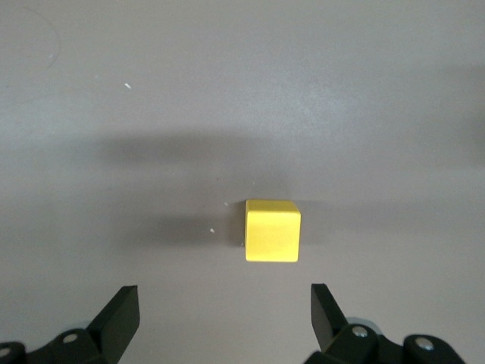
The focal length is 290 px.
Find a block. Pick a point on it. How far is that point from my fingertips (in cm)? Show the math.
Where the fingertips would meet: pixel (225, 290), depth ≈ 16.4 cm
Block: pixel (273, 231), depth ≈ 27.0 cm
Ahead = object depth - fingertip depth = 27.0 - 16.4 = 10.6 cm
Right of the fingertips ≈ 3.7 cm
Down from the fingertips ≈ -1.5 cm
Straight-line distance = sqrt(ahead^2 + right^2 + down^2) = sqrt(10.6^2 + 3.7^2 + (-1.5)^2) = 11.3 cm
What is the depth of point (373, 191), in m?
0.314
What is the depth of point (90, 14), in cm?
27.7
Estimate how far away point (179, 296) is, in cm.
33.4
